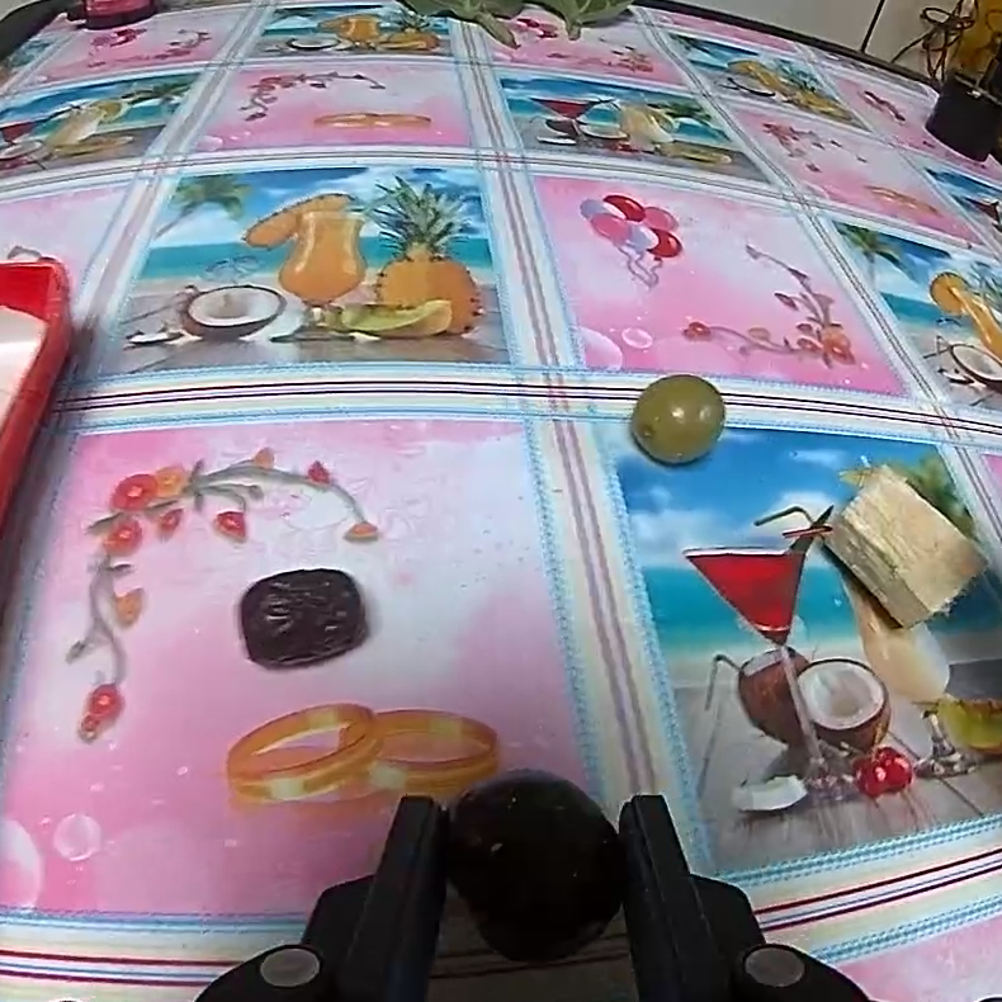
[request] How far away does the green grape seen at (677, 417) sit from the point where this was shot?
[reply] 19.5cm.
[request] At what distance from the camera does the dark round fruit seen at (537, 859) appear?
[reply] 10.7cm.
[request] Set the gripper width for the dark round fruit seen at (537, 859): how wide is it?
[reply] 2.4cm.
